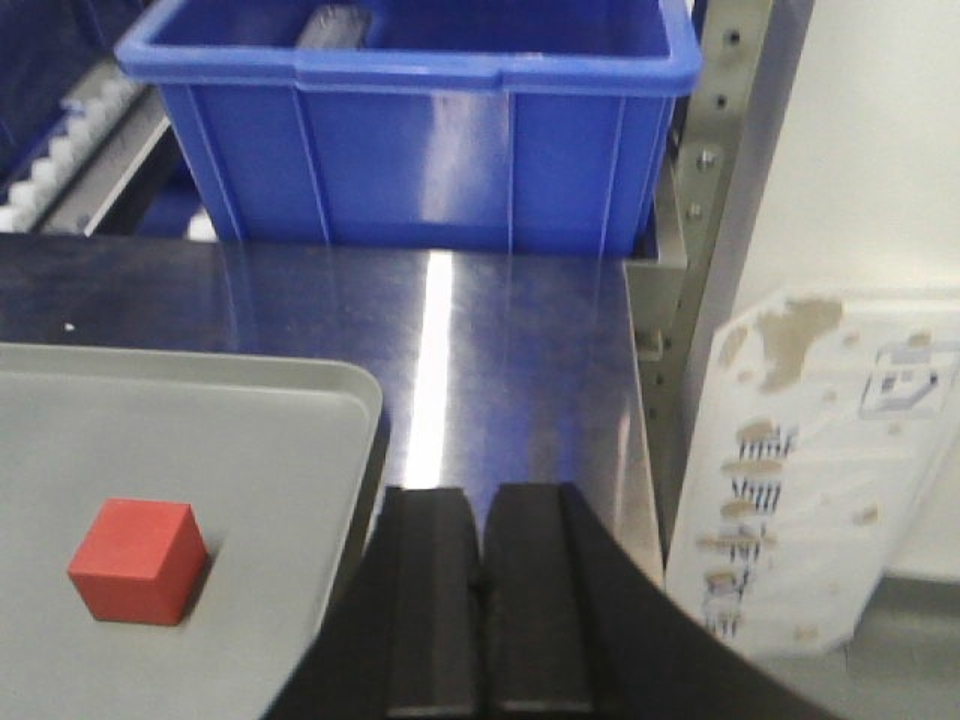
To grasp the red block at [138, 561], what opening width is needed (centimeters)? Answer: 5.1 centimeters.
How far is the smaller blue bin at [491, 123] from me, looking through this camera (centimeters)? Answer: 46.5 centimeters.
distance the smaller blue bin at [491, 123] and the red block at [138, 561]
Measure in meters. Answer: 0.315 meters.
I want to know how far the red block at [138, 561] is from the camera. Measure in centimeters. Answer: 28.8 centimeters.
